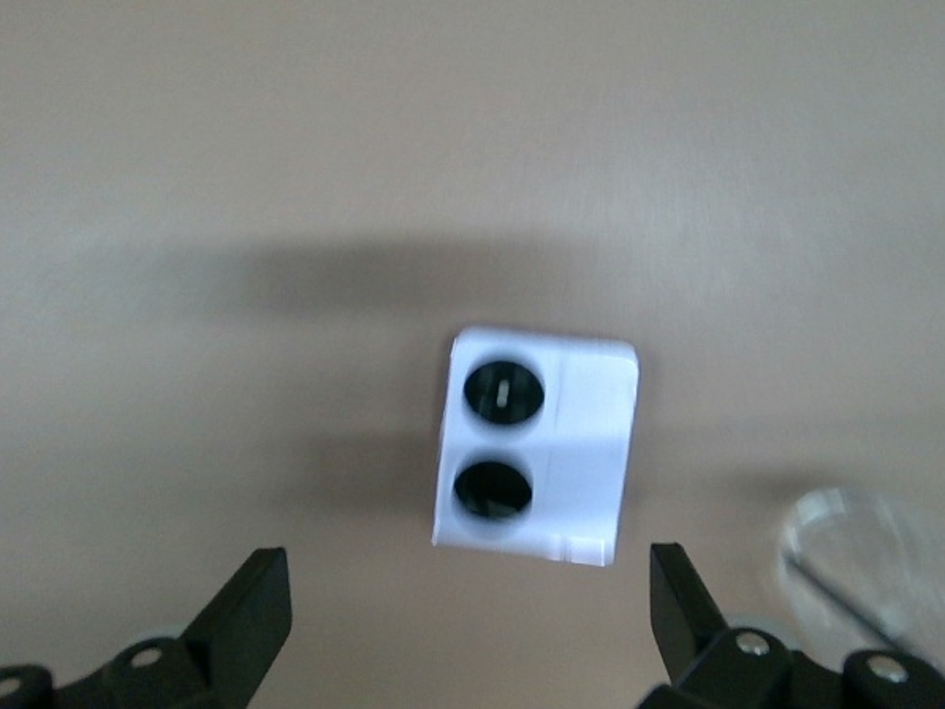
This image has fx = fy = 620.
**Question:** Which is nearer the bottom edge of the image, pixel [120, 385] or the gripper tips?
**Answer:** The gripper tips.

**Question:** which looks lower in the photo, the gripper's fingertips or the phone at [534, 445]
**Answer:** The gripper's fingertips.

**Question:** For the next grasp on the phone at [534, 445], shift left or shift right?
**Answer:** Right.

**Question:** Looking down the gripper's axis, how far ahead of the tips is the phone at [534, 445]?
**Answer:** Roughly 84 mm.

